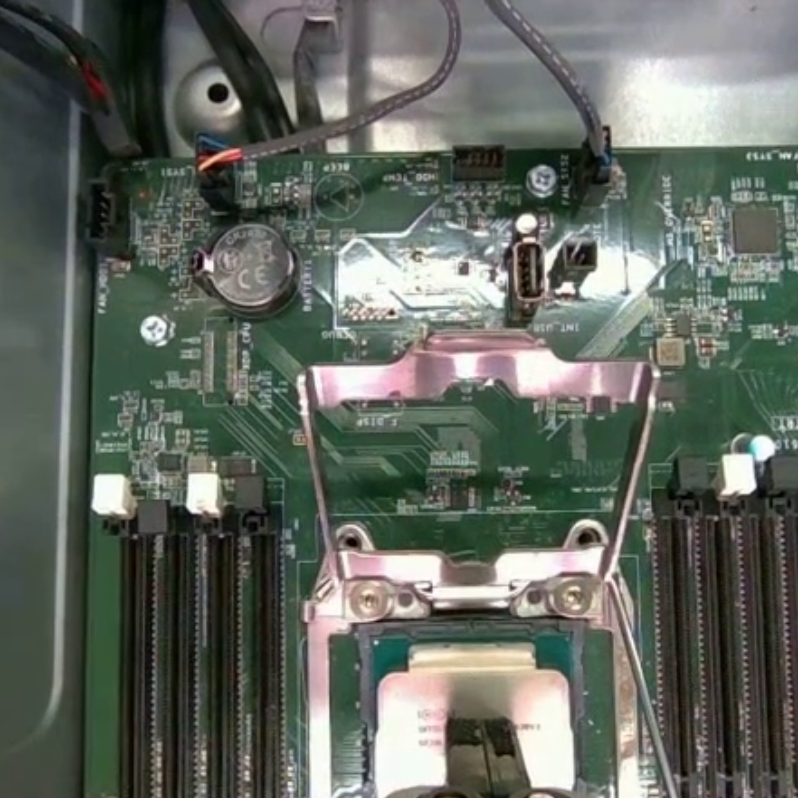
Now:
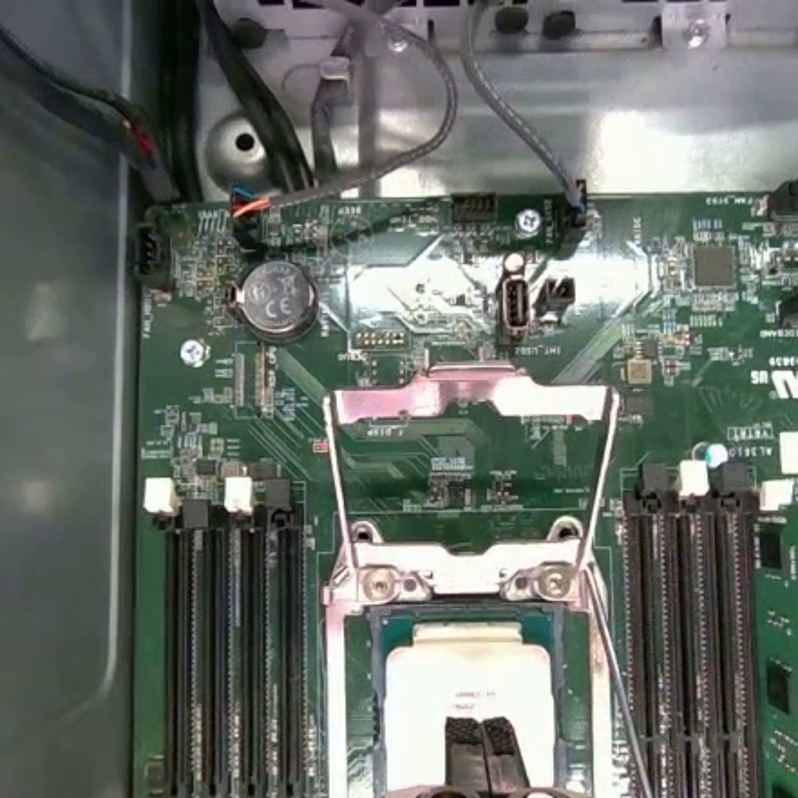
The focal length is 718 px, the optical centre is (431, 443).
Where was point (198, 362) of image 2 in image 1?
[160, 341]
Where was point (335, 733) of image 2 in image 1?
[318, 772]
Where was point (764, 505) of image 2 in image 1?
out of view
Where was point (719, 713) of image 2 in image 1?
[765, 749]
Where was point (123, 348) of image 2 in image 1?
[74, 324]
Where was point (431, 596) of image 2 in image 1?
[430, 612]
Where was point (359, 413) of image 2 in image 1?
[343, 394]
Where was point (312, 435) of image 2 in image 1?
[292, 425]
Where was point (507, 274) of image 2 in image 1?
[519, 237]
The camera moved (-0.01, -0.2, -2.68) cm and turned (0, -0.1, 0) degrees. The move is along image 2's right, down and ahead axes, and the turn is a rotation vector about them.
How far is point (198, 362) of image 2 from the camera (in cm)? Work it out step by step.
Match in image 1: (160, 341)
Lens distortion: small
Corrected for the turn = (160, 341) rotated by (0, 0.1, 0) degrees = (161, 341)
Shift in x = 161 − 198 = -37 px
Pixels from centre = 161 − 431 = -270 px
Depth = (focal length × move right − pixels from centre × move ahead) ÷ shift = (718 × (-0.01) − (-270) × (-2.68)) ÷ (-37) = (-7.18 − 723.6) ÷ (-37) = -730.78 ÷ (-37) = 19.8 cm
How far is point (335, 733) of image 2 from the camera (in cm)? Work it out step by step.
Match in image 1: (318, 772)
Lens distortion: small
Corrected for the turn = (318, 772) rotated by (0, 0.1, 0) degrees = (319, 772)
Shift in y = 772 − 733 = 39 px
Pixels from centre = 772 − 443 = 329 px
Depth = (focal length × move down − pixels from centre × move ahead) ÷ shift = (718 × (-0.2) − 329 × (-2.68)) ÷ 39 = (-143.6 − (-881.72)) ÷ 39 = 738.12 ÷ 39 = 18.9 cm
